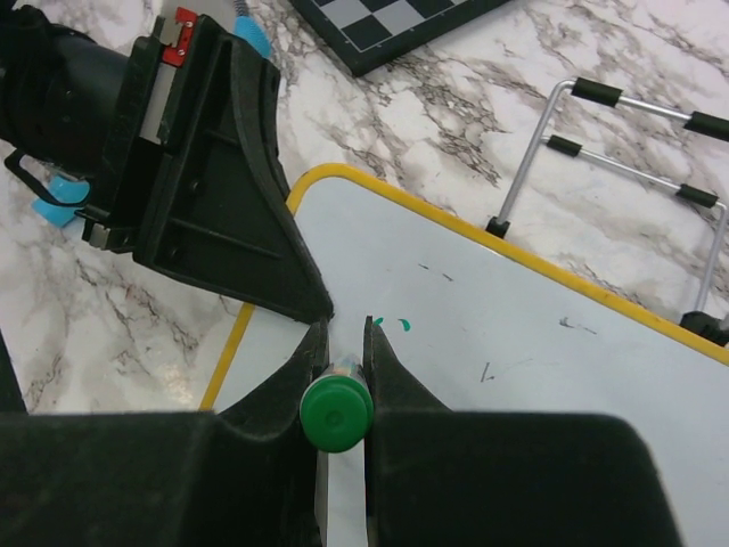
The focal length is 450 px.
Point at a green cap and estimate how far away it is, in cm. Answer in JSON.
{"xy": [337, 409], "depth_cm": 8.1}
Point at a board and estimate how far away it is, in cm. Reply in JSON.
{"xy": [499, 331], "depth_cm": 19.3}
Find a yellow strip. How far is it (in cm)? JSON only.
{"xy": [596, 293], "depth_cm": 18.7}
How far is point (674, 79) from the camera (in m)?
0.401
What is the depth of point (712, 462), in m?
0.184
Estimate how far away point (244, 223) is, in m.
0.193
